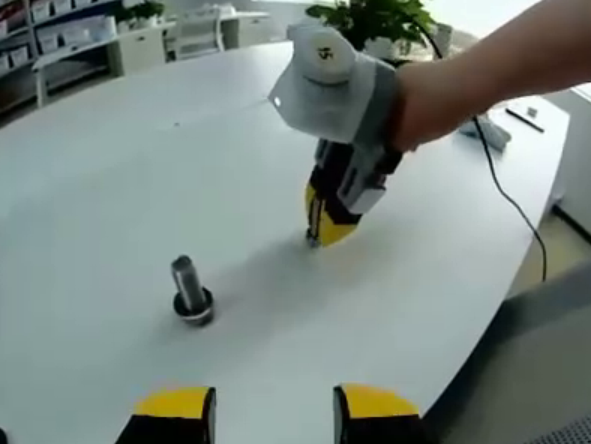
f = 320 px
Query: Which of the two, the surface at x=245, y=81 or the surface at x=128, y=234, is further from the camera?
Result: the surface at x=245, y=81
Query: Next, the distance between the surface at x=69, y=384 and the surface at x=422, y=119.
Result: about 14.1 inches
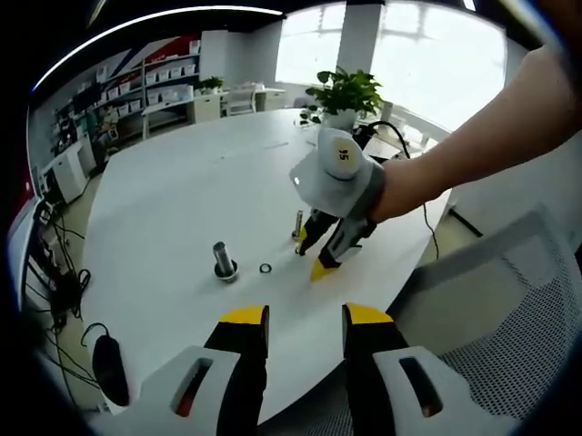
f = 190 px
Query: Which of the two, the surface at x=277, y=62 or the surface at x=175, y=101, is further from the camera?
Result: the surface at x=277, y=62
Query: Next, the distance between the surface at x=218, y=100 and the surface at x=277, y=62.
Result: about 83.8 inches
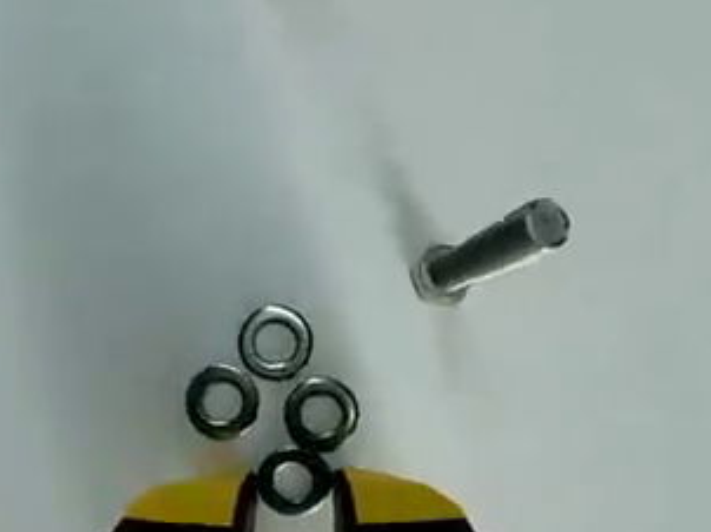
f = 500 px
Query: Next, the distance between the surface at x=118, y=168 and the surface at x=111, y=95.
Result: about 1.0 inches
